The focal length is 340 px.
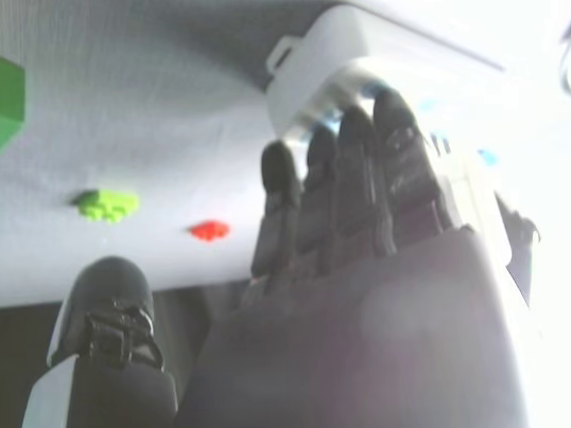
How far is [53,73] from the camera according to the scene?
0.136m

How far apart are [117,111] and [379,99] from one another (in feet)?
0.403

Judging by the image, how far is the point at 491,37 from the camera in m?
0.184

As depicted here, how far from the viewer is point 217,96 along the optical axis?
0.175 meters

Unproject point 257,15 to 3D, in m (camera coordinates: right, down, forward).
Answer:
(-0.011, -0.078, 0.136)

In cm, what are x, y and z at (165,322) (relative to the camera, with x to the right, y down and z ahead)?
(-21.7, 19.6, 61.8)

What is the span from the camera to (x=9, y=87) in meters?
0.122

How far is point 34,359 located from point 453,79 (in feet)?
1.971

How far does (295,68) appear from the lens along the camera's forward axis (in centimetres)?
15.2

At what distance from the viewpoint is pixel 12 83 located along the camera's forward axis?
4.85 inches

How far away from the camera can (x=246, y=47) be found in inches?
5.88

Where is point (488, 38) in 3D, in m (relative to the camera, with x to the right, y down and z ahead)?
(0.109, -0.094, 0.184)

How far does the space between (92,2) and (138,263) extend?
365 millimetres

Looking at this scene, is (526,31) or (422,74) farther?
(526,31)

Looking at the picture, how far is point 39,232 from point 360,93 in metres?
0.273

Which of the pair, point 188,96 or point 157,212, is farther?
point 157,212

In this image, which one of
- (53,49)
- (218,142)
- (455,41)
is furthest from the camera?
(218,142)

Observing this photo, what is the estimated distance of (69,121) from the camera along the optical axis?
0.541 feet

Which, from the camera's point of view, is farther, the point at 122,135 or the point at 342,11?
the point at 122,135

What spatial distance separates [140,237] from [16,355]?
0.308m

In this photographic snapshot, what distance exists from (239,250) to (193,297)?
0.227m

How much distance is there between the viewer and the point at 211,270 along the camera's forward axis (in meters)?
0.592

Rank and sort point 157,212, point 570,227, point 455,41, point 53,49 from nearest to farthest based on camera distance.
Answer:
point 53,49 < point 455,41 < point 157,212 < point 570,227
